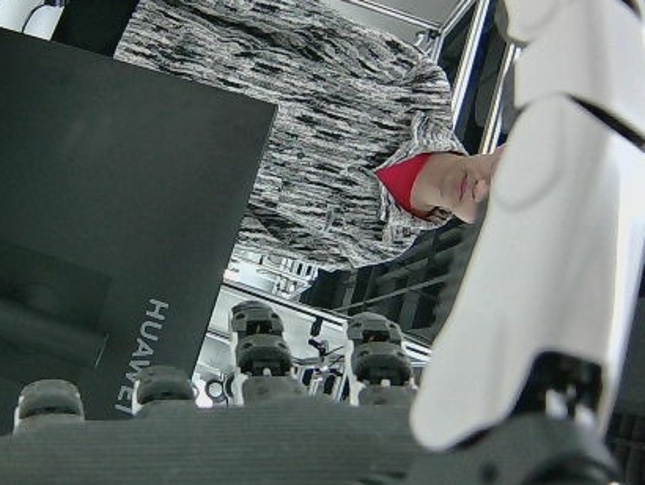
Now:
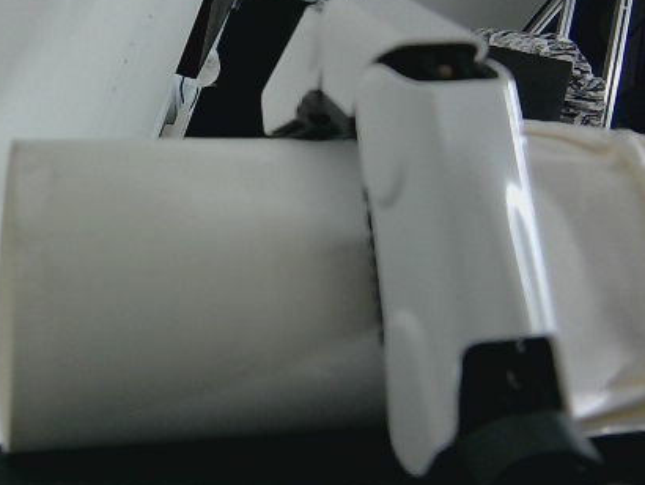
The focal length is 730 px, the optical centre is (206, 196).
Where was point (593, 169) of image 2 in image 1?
out of view
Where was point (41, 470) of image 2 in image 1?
out of view
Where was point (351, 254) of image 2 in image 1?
out of view
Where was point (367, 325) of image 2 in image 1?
out of view
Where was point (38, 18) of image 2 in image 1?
out of view
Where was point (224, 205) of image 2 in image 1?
out of view
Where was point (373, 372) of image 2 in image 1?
out of view
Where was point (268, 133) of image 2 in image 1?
out of view
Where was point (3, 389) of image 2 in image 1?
out of view
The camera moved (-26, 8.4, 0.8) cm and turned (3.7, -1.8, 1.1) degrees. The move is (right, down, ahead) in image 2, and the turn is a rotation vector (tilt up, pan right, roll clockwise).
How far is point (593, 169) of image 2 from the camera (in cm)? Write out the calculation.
In image 1: out of view, so can't triangulate
Depth ≈ 12.2 cm
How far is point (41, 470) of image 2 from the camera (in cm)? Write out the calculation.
In image 1: out of view, so can't triangulate
Depth ≈ 11.0 cm
